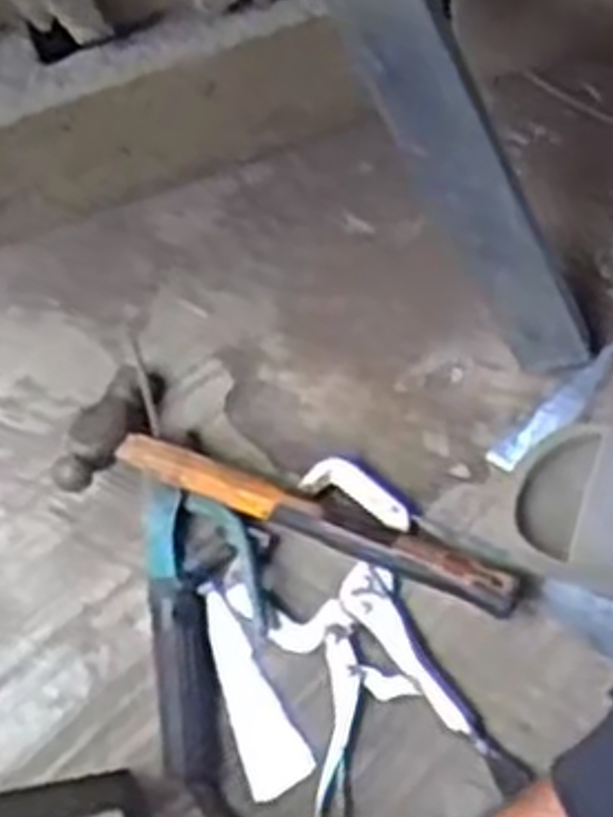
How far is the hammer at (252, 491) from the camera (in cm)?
95.8
